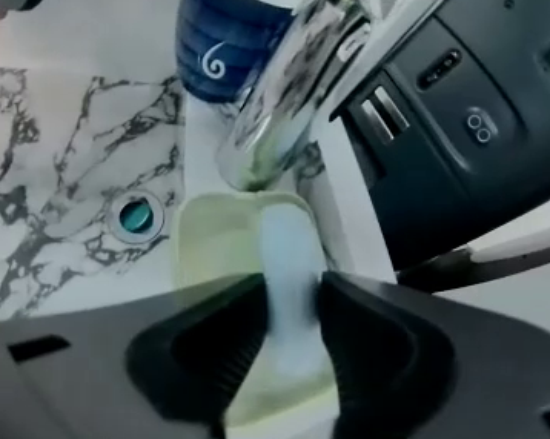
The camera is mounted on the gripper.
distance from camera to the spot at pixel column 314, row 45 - 71mm
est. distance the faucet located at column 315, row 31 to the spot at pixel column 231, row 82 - 88mm
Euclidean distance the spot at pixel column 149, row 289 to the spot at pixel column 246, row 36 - 242mm
